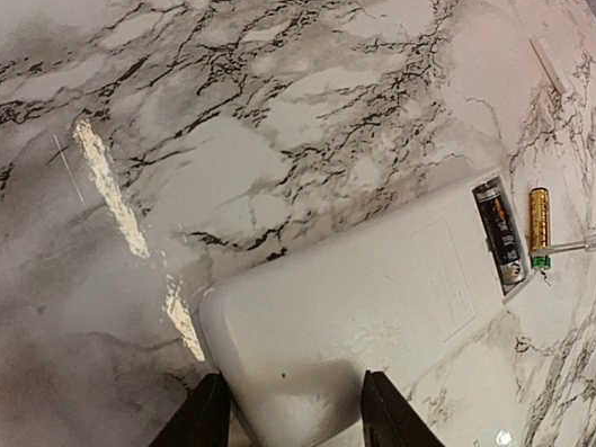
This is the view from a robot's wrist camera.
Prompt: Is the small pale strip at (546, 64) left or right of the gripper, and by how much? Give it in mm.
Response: right by 190mm

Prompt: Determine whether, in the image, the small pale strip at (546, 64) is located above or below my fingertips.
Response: above

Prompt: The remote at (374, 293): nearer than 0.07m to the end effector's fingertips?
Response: yes

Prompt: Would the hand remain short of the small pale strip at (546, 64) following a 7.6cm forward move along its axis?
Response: yes

